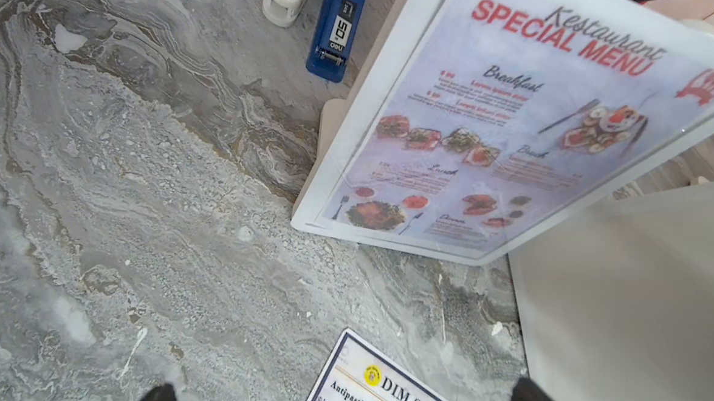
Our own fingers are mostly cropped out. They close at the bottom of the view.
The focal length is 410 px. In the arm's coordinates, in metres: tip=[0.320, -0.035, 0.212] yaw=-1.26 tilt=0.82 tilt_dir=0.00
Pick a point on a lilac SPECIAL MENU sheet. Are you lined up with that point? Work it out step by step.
Lilac SPECIAL MENU sheet: pixel (527, 109)
Where the gripper would land if lowered straight down: (251, 336)
Gap right in the image ≈ 0.103 m
Gap up in the image ≈ 0.099 m
Image right, in the arm's axes = (cos(yaw), sin(yaw)) = (cos(-1.26), sin(-1.26)) = (0.306, -0.952)
Image up, in the arm's axes = (-sin(yaw), cos(yaw)) = (0.952, 0.306)
Move = gap right × image right + gap up × image up = 0.103 × (0.306, -0.952) + 0.099 × (0.952, 0.306) = (0.126, -0.068) m
New position = tip + move = (0.320, -0.035) + (0.126, -0.068) = (0.446, -0.103) m
Distance to move = √(0.126² + (-0.068)²) = 0.143 m
Lined up (within 0.02 m)? 0.143 ≥ 0.02, so no
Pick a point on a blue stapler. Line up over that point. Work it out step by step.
Blue stapler: pixel (339, 10)
Where the gripper would land if lowered straight down: (251, 336)
Gap right in the image ≈ 0.050 m
Gap up in the image ≈ 0.220 m
Image right, in the arm's axes = (cos(yaw), sin(yaw)) = (cos(-1.26), sin(-1.26)) = (0.306, -0.952)
Image up, in the arm's axes = (-sin(yaw), cos(yaw)) = (0.952, 0.306)
Move = gap right × image right + gap up × image up = 0.050 × (0.306, -0.952) + 0.220 × (0.952, 0.306) = (0.225, 0.020) m
New position = tip + move = (0.320, -0.035) + (0.225, 0.020) = (0.545, -0.015) m
Distance to move = √(0.225² + 0.020²) = 0.226 m
Lined up before moving (within 0.02 m)? 0.226 ≥ 0.02, so no
